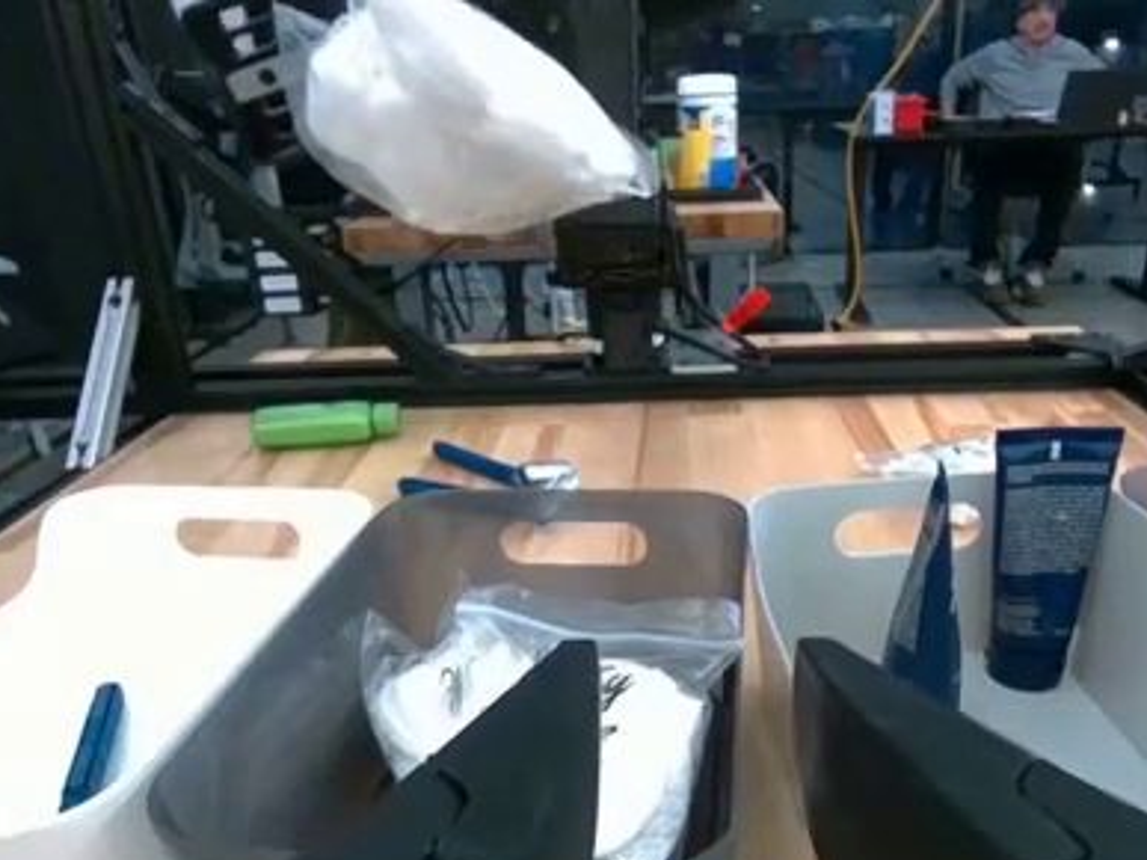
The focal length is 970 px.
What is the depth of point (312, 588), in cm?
31.3
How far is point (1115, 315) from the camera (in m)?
3.95
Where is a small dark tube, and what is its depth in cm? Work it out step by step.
Pixel: (1050, 553)
Opposite edges: (1045, 688), (1060, 427)
Span in pixels = sqrt((1060 - 1045)**2 + (688 - 427)**2) = 261 px
Actual span ~ 10.1 cm
Distance from the camera = focal length * actual span / span in pixels = 970 * 10.1 / 261 = 37.5 cm
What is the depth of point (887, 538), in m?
0.38
